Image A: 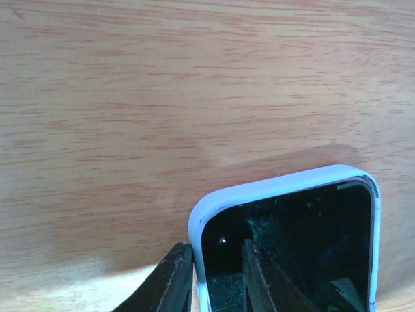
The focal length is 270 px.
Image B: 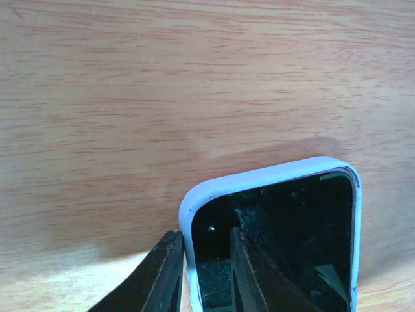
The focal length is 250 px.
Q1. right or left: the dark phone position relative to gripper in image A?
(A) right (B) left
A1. (A)

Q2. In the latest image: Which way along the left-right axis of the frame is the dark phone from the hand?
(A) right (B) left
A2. (A)

